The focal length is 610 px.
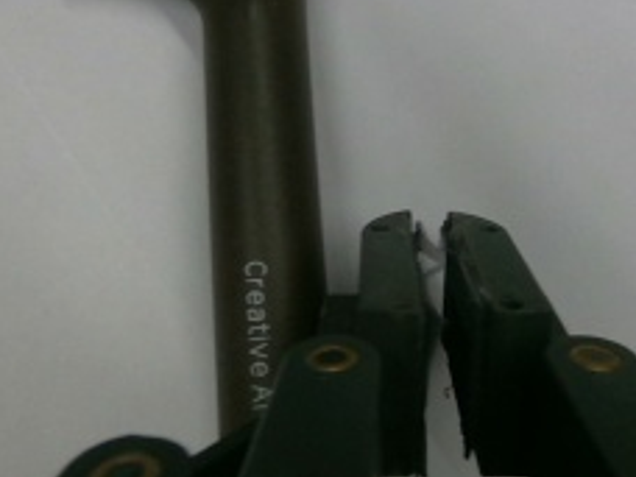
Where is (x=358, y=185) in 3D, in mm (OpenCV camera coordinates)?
(8, -10, 118)

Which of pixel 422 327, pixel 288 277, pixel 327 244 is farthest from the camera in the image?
pixel 327 244

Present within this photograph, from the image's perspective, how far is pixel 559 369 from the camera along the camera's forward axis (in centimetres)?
6.4

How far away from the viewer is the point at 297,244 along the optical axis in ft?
0.32

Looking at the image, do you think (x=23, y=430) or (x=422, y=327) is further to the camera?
(x=23, y=430)

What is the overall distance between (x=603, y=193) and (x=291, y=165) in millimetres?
65

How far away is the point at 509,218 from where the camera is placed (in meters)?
0.12

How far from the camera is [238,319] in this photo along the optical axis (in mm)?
94

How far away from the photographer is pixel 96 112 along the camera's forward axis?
0.388ft

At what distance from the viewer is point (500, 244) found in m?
0.08

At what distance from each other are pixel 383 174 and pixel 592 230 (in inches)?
1.74

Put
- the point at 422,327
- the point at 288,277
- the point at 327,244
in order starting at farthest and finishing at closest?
the point at 327,244, the point at 288,277, the point at 422,327

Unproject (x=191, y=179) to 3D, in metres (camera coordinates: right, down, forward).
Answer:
(-0.024, -0.011, 0.117)

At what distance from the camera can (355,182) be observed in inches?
4.65

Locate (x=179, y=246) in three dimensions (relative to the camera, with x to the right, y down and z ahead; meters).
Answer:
(-0.025, 0.002, 0.115)

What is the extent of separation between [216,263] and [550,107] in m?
0.07

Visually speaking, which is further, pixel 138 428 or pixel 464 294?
pixel 138 428

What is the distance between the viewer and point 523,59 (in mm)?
123

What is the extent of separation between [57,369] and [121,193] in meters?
0.03

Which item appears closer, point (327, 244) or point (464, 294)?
point (464, 294)

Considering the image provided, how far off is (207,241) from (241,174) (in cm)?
2.1

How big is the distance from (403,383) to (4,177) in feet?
0.28

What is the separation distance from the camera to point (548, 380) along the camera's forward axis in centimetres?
6.5
